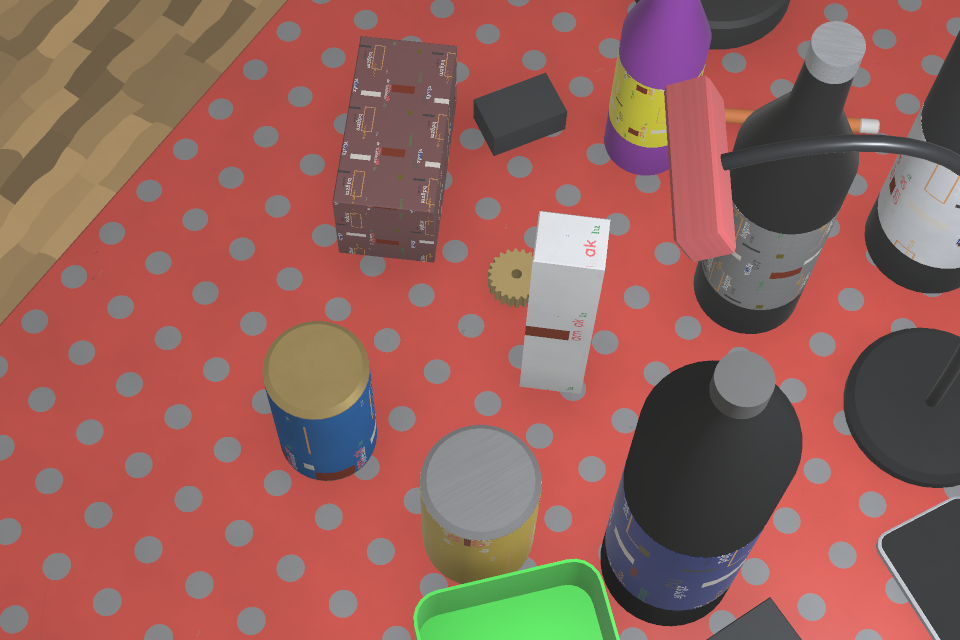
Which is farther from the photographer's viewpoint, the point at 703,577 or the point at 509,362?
the point at 509,362

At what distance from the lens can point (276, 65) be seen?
122.7 centimetres

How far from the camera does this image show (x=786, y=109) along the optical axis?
94.0 cm

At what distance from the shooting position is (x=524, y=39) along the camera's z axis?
1.241 meters

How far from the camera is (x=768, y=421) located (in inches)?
31.94

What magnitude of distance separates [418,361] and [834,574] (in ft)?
1.038

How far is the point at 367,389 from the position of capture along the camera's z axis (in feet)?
3.273

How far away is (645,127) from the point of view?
113.3 cm

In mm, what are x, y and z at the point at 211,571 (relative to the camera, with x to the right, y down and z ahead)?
(-177, 166, 1059)

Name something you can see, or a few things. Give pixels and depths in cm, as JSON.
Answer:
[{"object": "bottle", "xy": [698, 487], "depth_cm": 83.1}]

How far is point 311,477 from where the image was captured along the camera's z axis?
1.081 m

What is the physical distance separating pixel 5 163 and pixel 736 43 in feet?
3.568

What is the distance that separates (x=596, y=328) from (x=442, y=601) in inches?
9.25

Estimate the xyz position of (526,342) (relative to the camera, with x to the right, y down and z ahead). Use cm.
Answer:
(3.0, 1.5, 105.0)

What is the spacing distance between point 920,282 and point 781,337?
0.351 feet

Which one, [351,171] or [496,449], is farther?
[351,171]

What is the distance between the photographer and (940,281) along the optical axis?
1137 millimetres
